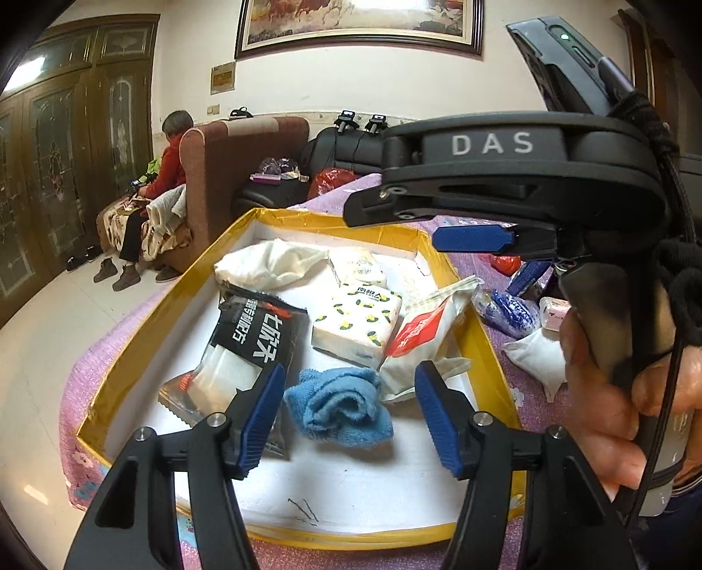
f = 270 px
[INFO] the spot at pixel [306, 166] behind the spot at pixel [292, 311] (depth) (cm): 143.3
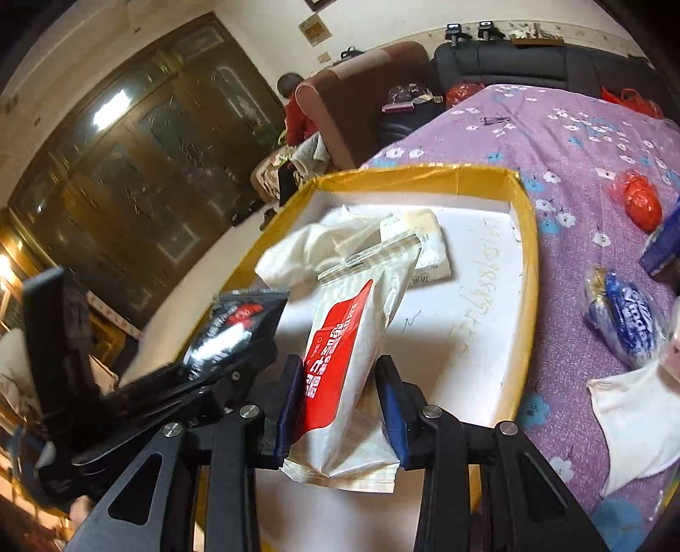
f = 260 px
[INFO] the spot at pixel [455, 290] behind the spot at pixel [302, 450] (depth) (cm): 8.4
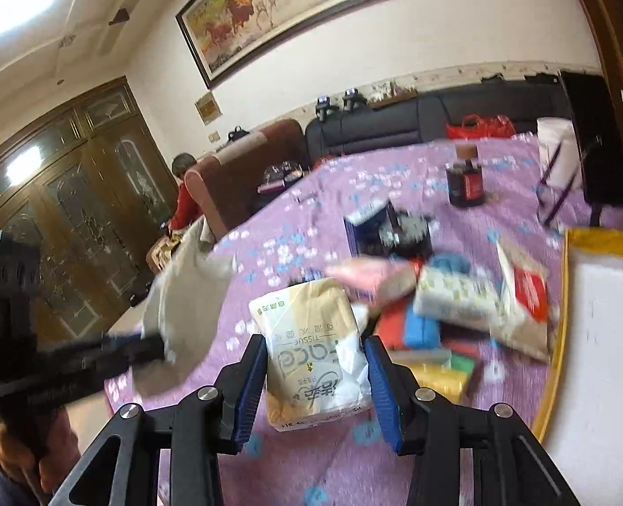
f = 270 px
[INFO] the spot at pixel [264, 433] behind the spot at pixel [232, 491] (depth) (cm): 4.6
